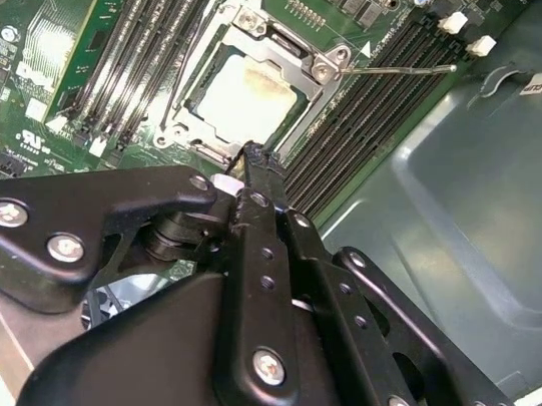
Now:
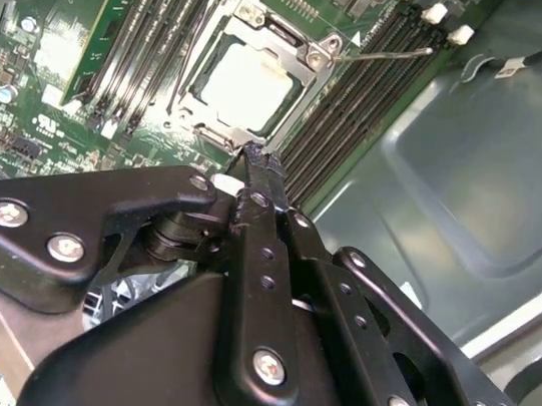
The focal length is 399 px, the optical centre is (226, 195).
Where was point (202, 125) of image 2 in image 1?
[199, 142]
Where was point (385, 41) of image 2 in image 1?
[397, 52]
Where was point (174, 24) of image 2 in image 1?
[168, 33]
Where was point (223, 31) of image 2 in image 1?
[221, 41]
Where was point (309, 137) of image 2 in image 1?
[314, 154]
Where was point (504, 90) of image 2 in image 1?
[530, 108]
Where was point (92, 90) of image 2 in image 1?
[79, 105]
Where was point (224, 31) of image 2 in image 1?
[223, 41]
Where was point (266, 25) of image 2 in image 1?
[269, 35]
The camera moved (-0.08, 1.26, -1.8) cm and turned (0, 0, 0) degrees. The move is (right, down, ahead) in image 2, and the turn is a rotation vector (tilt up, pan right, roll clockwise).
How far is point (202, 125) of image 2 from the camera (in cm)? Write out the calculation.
In image 1: (199, 142)
Lens distortion: small
Corrected for the turn = (199, 142) rotated by (0, 0, 0) degrees = (199, 142)
Disparity in y = 142 − 125 = 17 px
Pixels from centre = 142 − 195 = -53 px
Depth = (focal length × move down − pixels from centre × move ahead) / disparity = (399 × 1.26 − (-53) × (-1.8)) / 17 = (502.74 − 95.4) / 17 = 407.34 / 17 = 24.0 cm
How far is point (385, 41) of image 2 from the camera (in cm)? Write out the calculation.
In image 1: (397, 52)
Lens distortion: small
Corrected for the turn = (397, 52) rotated by (0, 0, 0) degrees = (397, 52)
Disparity in x = 397 − 385 = 12 px
Pixels from centre = 397 − 226 = 171 px
Depth = (focal length × move right − pixels from centre × move ahead) / disparity = (399 × (-0.08) − 171 × (-1.8)) / 12 = (-31.92 − (-307.8)) / 12 = 275.88 / 12 = 23.0 cm
